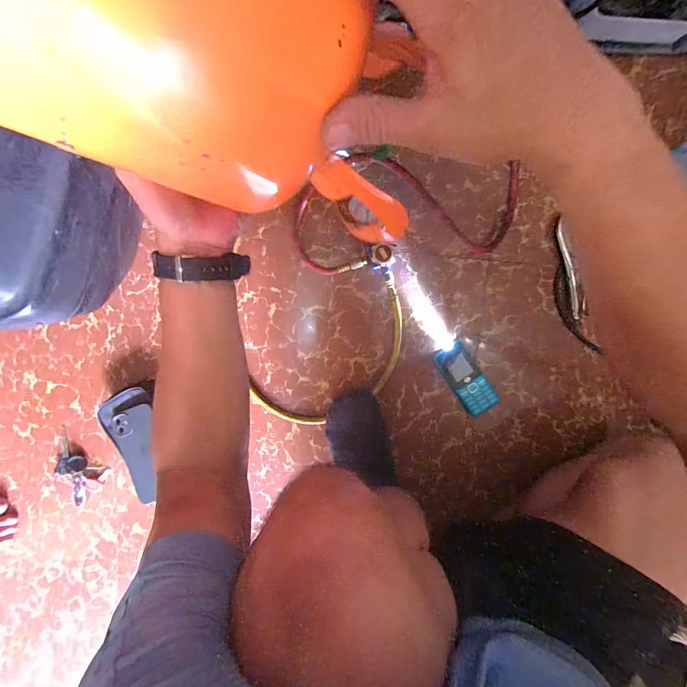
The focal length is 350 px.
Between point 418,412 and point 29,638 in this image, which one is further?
point 29,638

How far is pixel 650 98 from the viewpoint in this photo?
572mm

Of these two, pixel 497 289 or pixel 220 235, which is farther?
pixel 497 289

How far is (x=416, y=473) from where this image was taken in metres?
0.625

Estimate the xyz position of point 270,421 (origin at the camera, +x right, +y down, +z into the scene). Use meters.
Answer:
(-0.126, 0.136, 0.615)

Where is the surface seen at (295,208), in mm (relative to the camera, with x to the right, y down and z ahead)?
(-75, -212, 557)

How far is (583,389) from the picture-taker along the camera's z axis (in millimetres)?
595

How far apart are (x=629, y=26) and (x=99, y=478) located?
106.9 centimetres

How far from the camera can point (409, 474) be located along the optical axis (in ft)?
2.045

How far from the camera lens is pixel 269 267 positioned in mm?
582

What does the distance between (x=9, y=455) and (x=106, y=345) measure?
29.0 centimetres

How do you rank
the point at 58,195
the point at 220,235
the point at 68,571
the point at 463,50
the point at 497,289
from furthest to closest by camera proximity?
the point at 68,571 → the point at 497,289 → the point at 58,195 → the point at 220,235 → the point at 463,50

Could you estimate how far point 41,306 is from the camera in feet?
1.265

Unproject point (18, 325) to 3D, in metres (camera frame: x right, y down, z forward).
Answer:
(-0.362, -0.020, 0.395)

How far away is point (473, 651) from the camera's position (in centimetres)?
23.9

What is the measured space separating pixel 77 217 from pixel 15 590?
30.29 inches

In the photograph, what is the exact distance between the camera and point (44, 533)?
66.1 centimetres

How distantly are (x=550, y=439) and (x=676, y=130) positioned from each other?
1.798 ft

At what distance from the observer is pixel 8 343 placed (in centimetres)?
59.9

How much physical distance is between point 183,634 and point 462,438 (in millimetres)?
512

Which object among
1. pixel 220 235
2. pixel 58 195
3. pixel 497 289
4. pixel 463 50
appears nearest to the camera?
pixel 463 50

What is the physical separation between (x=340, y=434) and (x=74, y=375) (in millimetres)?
468
